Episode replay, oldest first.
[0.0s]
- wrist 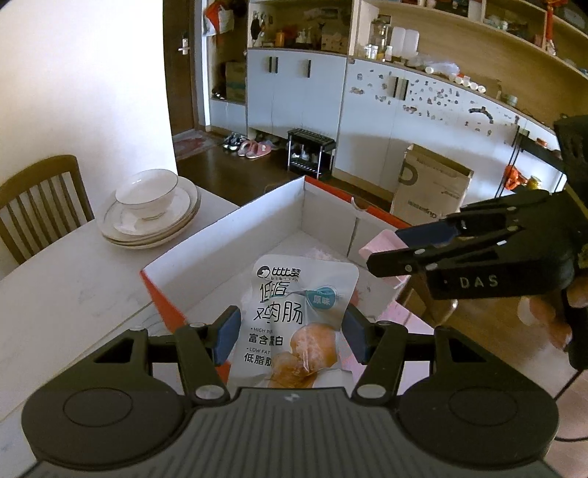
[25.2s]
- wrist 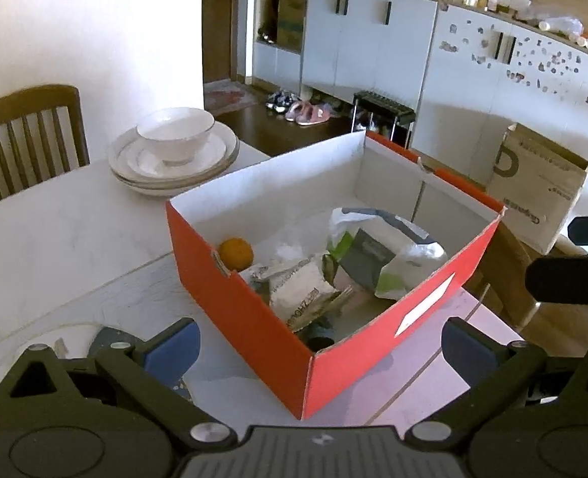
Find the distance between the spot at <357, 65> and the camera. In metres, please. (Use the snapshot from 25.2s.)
2.178 metres

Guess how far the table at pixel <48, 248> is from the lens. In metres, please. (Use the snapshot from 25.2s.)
0.432 metres

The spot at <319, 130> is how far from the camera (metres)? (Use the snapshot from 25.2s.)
2.448 metres

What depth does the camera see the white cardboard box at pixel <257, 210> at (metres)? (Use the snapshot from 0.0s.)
0.373 metres

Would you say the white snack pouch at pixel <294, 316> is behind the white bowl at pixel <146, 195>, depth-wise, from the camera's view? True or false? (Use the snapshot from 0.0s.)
False

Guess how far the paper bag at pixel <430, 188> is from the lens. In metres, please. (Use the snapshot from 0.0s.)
1.519 metres

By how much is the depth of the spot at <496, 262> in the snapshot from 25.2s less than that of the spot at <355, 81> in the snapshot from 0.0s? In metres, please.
1.156 metres

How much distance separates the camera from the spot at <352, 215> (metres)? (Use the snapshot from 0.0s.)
0.392 metres

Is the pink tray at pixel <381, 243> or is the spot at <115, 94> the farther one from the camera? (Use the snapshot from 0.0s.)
The spot at <115, 94>

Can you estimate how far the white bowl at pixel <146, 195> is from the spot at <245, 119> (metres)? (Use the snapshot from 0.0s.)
2.371 metres

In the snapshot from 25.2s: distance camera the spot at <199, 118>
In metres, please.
0.536 metres

